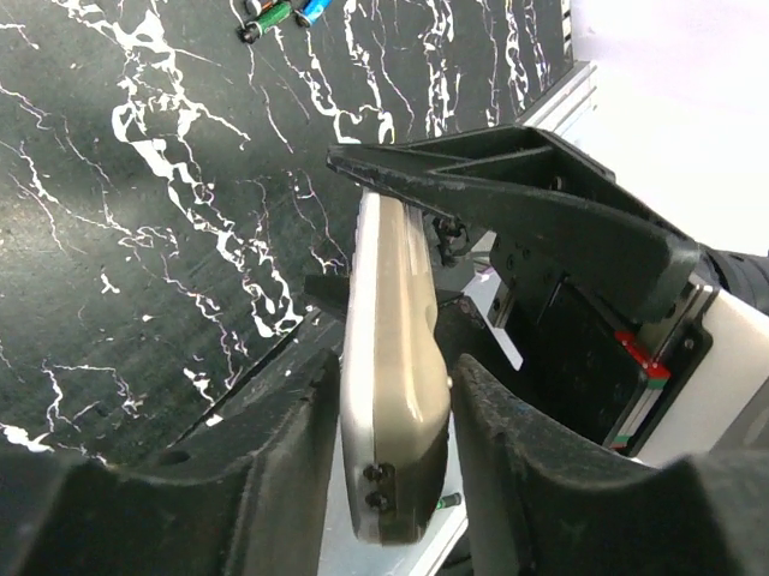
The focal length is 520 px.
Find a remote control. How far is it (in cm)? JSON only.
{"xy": [388, 312], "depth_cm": 12.4}
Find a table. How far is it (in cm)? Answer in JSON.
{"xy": [46, 264], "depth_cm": 29.0}
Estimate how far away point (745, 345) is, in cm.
13.0
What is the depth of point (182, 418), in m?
0.388
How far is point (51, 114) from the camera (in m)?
0.271
